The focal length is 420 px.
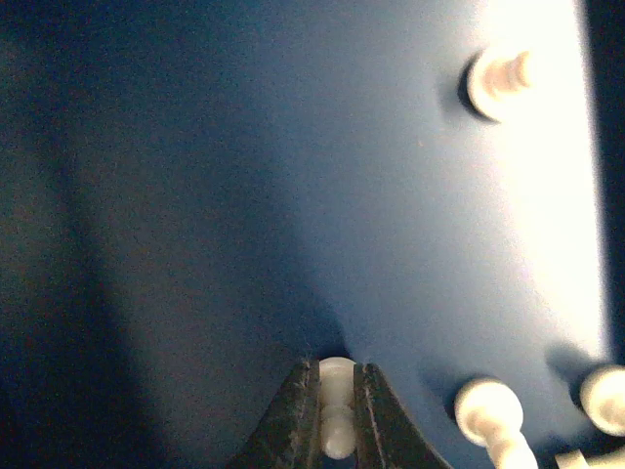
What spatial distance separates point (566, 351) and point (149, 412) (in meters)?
0.108

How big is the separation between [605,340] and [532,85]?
68 millimetres

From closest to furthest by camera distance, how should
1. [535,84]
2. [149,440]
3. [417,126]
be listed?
[535,84], [417,126], [149,440]

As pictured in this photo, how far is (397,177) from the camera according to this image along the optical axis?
0.317 feet

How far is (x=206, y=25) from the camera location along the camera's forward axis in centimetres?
9.3

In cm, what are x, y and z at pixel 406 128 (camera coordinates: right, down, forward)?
(2.1, -2.4, 9.4)

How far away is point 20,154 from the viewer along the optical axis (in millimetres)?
102

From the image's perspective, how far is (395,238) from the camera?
3.91 inches

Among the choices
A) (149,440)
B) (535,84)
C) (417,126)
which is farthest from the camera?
(149,440)

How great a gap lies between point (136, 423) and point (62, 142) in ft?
0.245

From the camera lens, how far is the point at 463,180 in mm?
96

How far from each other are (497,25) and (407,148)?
3.2 cm

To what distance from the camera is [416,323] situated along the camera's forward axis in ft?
0.338

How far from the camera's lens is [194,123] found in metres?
0.098

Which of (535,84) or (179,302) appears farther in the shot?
(179,302)

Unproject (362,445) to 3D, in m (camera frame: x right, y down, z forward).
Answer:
(0.008, 0.035, 0.069)

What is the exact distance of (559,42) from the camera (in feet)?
0.290

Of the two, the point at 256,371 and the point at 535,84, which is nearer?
the point at 535,84

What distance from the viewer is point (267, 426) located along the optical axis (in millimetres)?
64

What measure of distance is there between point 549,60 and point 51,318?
0.134 m

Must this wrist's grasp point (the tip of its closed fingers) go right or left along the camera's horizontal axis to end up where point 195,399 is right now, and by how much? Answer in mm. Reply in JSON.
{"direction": "left", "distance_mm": 36}

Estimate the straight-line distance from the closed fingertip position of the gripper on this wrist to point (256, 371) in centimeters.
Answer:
2.4

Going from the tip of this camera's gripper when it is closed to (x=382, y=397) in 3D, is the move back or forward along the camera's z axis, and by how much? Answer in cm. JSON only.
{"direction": "back", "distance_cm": 2.3}

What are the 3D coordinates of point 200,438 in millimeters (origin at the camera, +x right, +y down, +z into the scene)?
(-30, 55, 114)

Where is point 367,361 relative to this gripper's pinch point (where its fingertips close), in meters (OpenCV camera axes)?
(0.009, -0.002, 0.011)

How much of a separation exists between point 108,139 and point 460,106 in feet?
0.266
